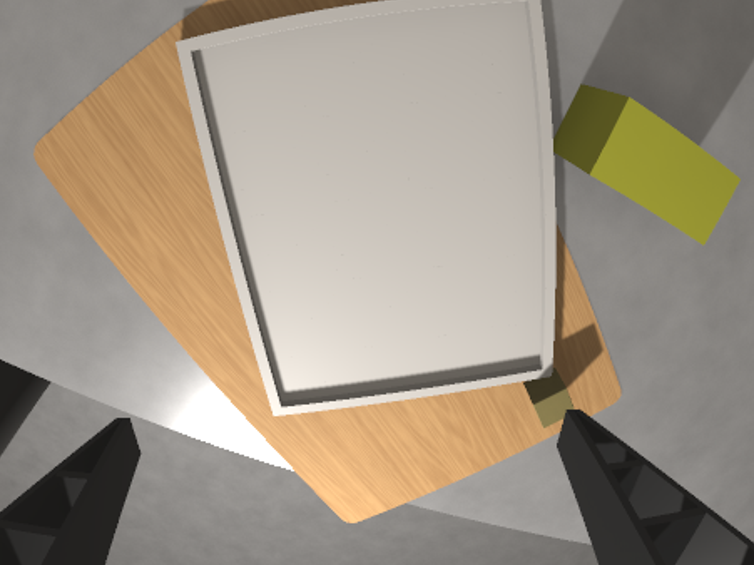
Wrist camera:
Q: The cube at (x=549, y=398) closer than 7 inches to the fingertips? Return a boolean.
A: False
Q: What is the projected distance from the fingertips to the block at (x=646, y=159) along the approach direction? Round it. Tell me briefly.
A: 7 inches ahead.
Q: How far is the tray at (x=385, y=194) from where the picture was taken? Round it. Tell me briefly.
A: It's 13 inches away.
